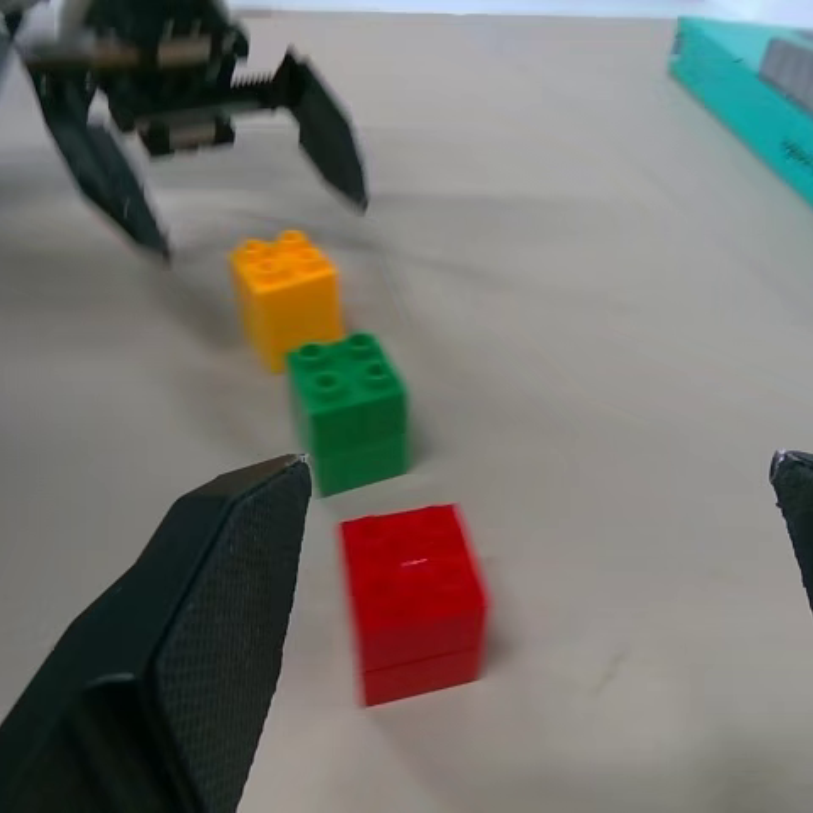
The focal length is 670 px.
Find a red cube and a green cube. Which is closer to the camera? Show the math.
Red cube: pixel (415, 600), depth ≈ 14.8 cm
Green cube: pixel (349, 409), depth ≈ 19.5 cm
Compare the depths: 14.8 < 19.5
Closer: red cube
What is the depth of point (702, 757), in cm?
15.3
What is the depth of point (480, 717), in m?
0.17
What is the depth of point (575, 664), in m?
0.18
